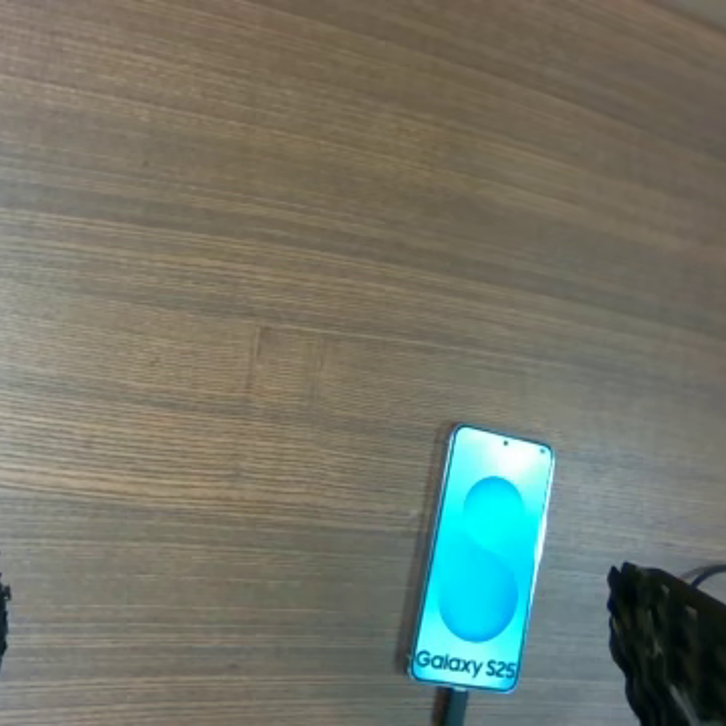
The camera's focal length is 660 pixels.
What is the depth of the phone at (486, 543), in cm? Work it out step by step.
Physical size ≈ 14.5 cm
Edges: (461, 686), (506, 436)
Size in the image = √((506 - 461)² + (686 - 436)²) = 254 px
Depth = focal length × physical size / size in the image = 660 × 14.5 / 254 = 37.7 cm
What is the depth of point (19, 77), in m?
0.34
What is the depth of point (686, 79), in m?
0.48
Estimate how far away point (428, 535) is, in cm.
38.1
